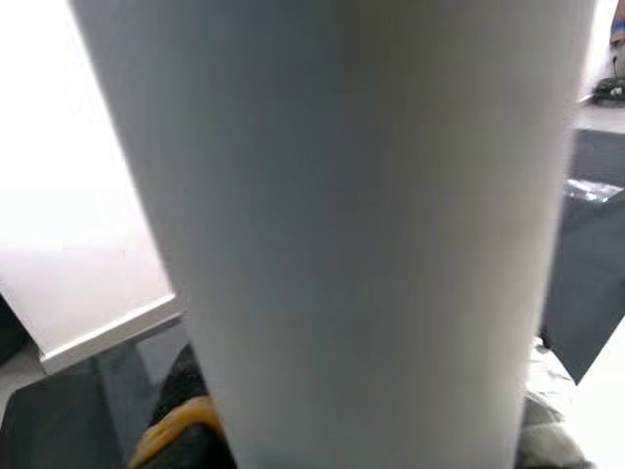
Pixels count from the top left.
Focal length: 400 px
From the viewpoint of this photo, the surface at <210, 191> is 5 cm away.
From the viewpoint of this photo, the shaft near <372, 224> is 5 cm away.
From the viewpoint of this photo, the surface at <361, 205> is 5 cm away.
From the viewpoint of this photo, the surface at <429, 437> is 6 cm away.
From the viewpoint of this photo, the surface at <309, 424> is 6 cm away.
From the viewpoint of this photo, the surface at <455, 275> is 5 cm away.
